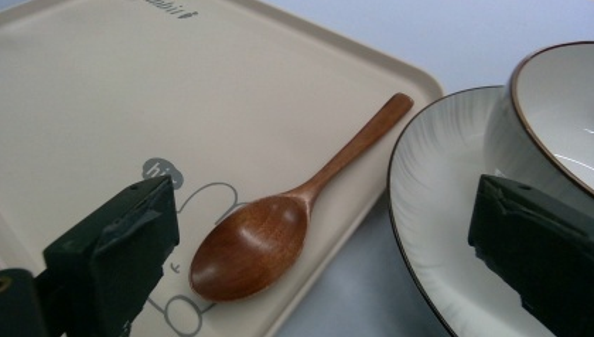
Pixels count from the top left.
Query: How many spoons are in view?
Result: One spoon
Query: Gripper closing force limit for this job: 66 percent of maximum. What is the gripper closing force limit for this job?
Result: The gripper closing force limit is 66 percent of maximum.
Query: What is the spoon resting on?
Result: It is resting on a beige tray with grey cartoon line drawings.
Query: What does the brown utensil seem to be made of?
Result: It seems to be made of wood.
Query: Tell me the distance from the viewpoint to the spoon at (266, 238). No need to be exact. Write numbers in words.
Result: One hundred fifty-one millimetres.
